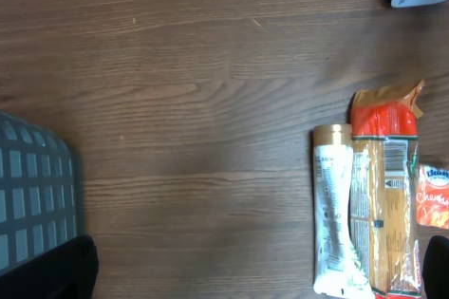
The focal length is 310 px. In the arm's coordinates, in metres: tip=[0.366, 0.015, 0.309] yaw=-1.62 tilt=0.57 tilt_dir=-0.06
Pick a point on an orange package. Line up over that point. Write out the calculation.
Orange package: at (437, 179)
Where the gripper would land: (252, 196)
Offset right in the image ≈ 0.227 m
Offset up in the image ≈ 0.024 m
Image right, in the arm's axes = (cos(yaw), sin(yaw)) = (cos(-1.62), sin(-1.62)) = (-0.049, -0.999)
Image up, in the arm's axes = (-sin(yaw), cos(yaw)) = (0.999, -0.049)
Move = offset right * image right + offset up * image up = 0.227 * (-0.049, -0.999) + 0.024 * (0.999, -0.049) = (0.013, -0.228) m
Goal = tip + move = (0.366, 0.015) + (0.013, -0.228) = (0.379, -0.213) m
Distance to move = sqrt(0.013^2 + (-0.228)^2) = 0.228 m
Lined up to begin with (within 0.02 m)? 0.228 >= 0.02, so no
